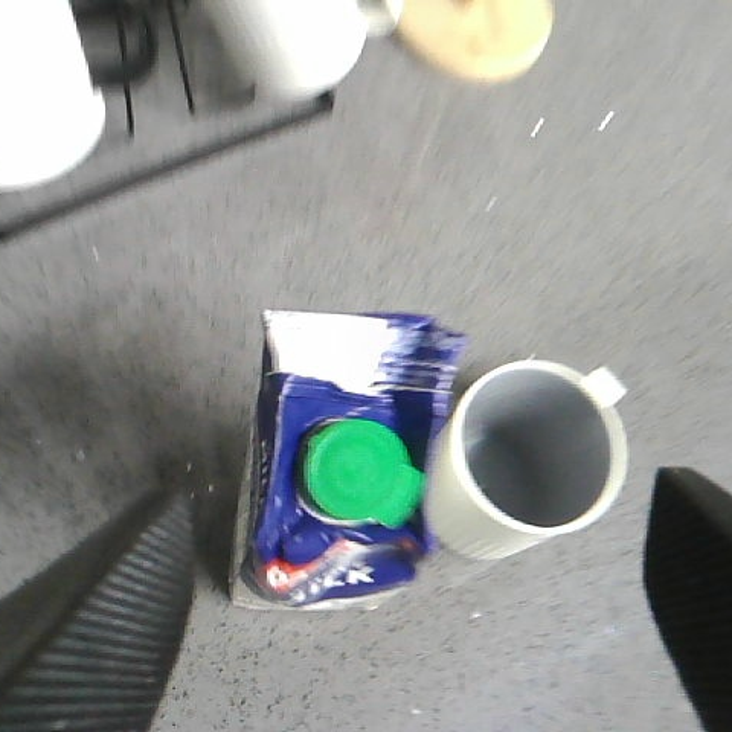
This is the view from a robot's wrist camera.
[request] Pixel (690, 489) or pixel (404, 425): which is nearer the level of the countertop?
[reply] pixel (404, 425)
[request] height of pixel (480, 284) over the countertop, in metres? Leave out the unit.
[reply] 0.000
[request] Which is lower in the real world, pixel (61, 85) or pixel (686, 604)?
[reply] pixel (61, 85)
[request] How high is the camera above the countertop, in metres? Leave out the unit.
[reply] 0.421
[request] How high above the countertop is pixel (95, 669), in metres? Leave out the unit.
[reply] 0.328
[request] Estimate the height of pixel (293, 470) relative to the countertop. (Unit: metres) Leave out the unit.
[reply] 0.184
